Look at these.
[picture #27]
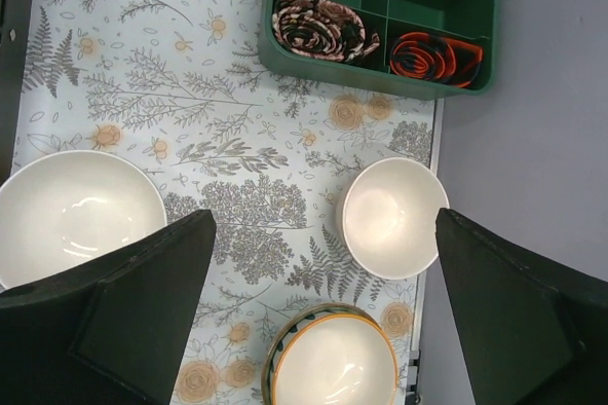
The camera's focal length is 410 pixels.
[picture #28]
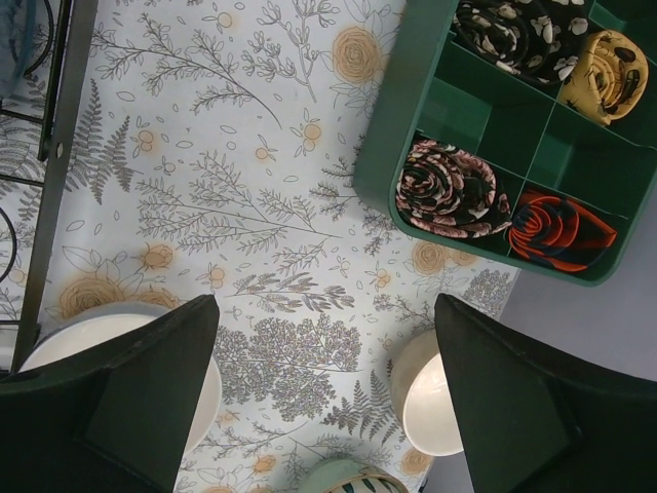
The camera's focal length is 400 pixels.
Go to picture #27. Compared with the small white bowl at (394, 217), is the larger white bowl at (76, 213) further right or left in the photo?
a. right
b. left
b

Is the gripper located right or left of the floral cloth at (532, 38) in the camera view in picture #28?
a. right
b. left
b

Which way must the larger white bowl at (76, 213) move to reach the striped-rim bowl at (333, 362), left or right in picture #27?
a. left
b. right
b

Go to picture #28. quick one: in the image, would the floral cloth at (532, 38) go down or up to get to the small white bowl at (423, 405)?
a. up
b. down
b

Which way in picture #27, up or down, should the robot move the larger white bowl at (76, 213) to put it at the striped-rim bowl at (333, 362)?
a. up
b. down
b

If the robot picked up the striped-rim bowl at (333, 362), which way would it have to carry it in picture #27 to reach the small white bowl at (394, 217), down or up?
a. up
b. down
a

